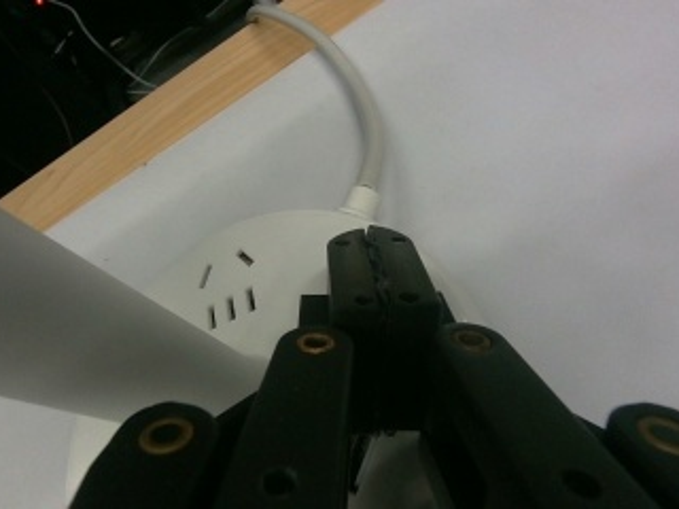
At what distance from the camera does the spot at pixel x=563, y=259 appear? Around 13.1 centimeters
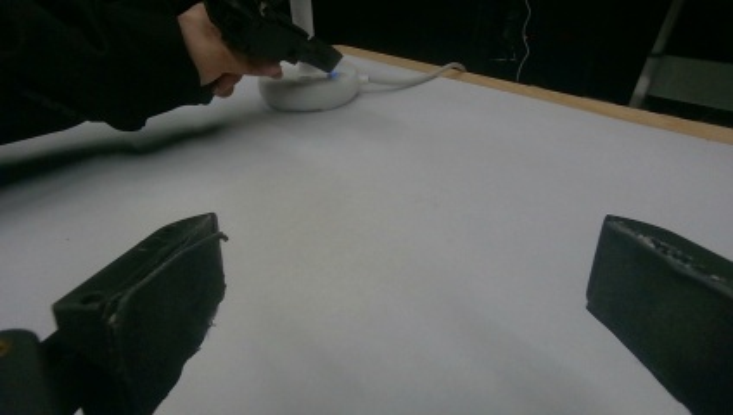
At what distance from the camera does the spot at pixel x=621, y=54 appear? Around 146.0 centimeters
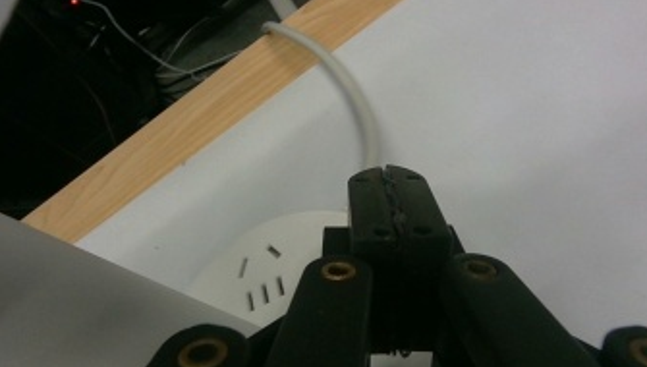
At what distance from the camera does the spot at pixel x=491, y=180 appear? Around 16.2 centimeters
